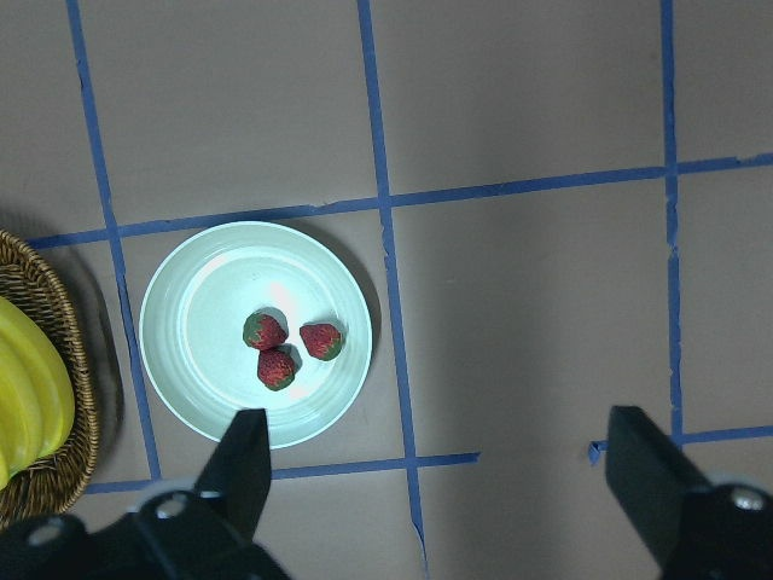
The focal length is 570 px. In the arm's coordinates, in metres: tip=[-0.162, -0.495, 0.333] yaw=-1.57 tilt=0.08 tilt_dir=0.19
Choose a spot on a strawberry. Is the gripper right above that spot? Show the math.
Strawberry: at (323, 341)
Where the gripper would land: (424, 282)
Gap right in the picture ≈ -0.084 m
Gap up in the picture ≈ -0.044 m
Picture right, in the arm's axes = (cos(yaw), sin(yaw)) = (cos(-1.57), sin(-1.57)) = (0.001, -1.000)
Picture up, in the arm's axes = (-sin(yaw), cos(yaw)) = (1.000, 0.001)
Move = gap right * picture right + gap up * picture up = -0.084 * (0.001, -1.000) + (-0.044) * (1.000, 0.001) = (-0.044, 0.084) m
Target = tip + move = (-0.162, -0.495) + (-0.044, 0.084) = (-0.206, -0.411) m
Distance to move = sqrt((-0.044)^2 + 0.084^2) = 0.095 m
Lined up (within 0.02 m)? 0.095 >= 0.02, so no
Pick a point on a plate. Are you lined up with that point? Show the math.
Plate: at (239, 268)
Where the gripper would land: (424, 282)
Gap right in the picture ≈ -0.158 m
Gap up in the picture ≈ 0.014 m
Picture right, in the arm's axes = (cos(yaw), sin(yaw)) = (cos(-1.57), sin(-1.57)) = (0.001, -1.000)
Picture up, in the arm's axes = (-sin(yaw), cos(yaw)) = (1.000, 0.001)
Move = gap right * picture right + gap up * picture up = -0.158 * (0.001, -1.000) + 0.014 * (1.000, 0.001) = (0.014, 0.158) m
Target = tip + move = (-0.162, -0.495) + (0.014, 0.158) = (-0.148, -0.337) m
Distance to move = sqrt(0.014^2 + 0.158^2) = 0.159 m
Lined up (within 0.02 m)? 0.159 >= 0.02, so no
